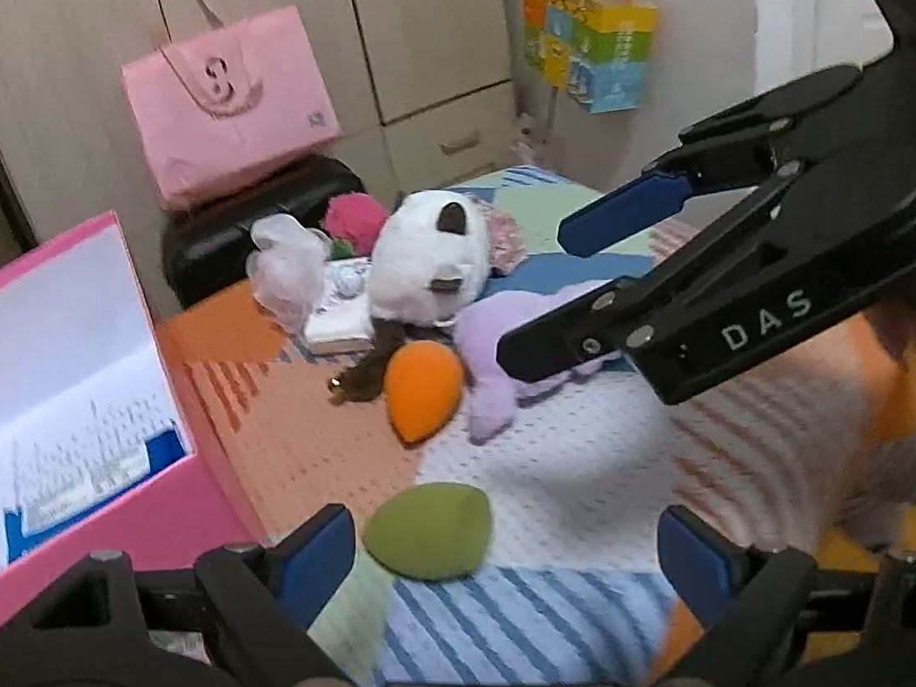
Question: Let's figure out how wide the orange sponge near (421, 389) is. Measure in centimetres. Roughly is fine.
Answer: 4cm.

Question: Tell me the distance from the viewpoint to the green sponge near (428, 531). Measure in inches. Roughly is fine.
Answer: 9in.

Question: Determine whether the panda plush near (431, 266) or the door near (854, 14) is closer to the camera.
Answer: The panda plush.

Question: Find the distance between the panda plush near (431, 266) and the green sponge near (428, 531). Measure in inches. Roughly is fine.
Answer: 6in.

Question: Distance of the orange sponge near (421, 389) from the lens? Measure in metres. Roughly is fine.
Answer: 0.30m.

